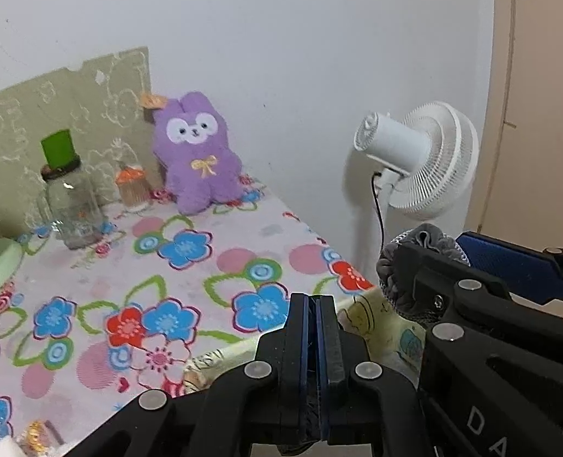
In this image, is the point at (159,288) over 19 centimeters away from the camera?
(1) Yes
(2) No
(1) Yes
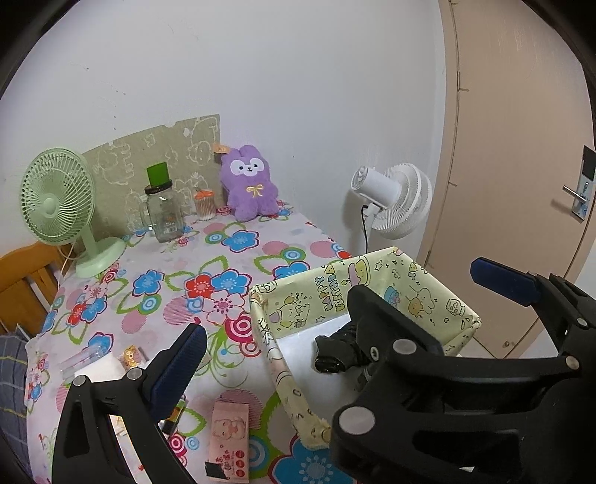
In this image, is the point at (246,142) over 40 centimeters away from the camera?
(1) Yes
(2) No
(1) Yes
